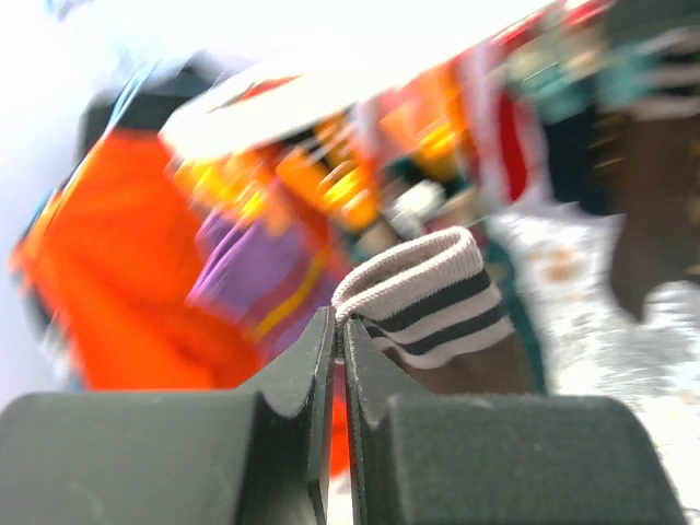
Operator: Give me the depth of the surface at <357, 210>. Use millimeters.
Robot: around 236 millimeters
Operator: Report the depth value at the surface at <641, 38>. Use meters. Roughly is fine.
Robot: around 0.20 meters
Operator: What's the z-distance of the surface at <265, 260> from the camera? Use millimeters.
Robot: around 274 millimeters
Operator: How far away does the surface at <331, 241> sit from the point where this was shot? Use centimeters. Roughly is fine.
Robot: around 27 centimeters
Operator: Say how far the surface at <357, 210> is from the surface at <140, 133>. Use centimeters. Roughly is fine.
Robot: around 29 centimeters
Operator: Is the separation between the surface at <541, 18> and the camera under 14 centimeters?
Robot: no
